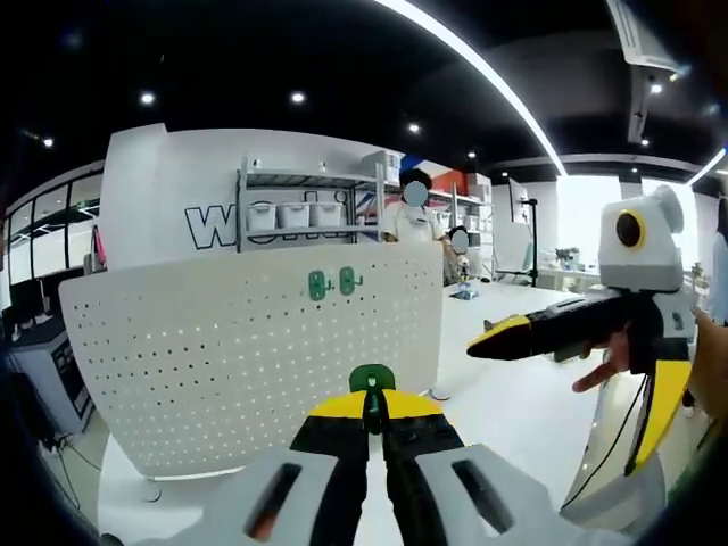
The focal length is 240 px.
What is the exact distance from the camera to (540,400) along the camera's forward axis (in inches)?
16.72

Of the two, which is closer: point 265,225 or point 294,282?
point 294,282

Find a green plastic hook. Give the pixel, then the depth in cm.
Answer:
[372,381], 12.5 cm

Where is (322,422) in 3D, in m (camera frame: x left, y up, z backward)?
(0.017, -0.051, -0.074)

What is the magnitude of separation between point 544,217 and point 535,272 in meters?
3.853

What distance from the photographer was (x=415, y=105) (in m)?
2.468

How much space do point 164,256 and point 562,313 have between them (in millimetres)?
2842

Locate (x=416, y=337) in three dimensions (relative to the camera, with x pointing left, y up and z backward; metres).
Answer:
(-0.098, -0.124, -0.493)

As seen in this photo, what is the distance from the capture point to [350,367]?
401 millimetres

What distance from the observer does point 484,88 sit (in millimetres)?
1949

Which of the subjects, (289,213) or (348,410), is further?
(289,213)

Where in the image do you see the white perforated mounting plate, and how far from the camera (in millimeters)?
(228, 363), 276 millimeters

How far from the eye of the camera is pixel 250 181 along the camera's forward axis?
2035mm

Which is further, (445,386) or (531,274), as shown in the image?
(531,274)

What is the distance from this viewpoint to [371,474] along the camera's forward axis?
310 millimetres

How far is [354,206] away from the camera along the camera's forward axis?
3.066m

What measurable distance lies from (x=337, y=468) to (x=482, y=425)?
50.3cm

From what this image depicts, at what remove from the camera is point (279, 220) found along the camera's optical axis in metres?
2.152

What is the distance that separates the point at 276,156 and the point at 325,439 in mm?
3024
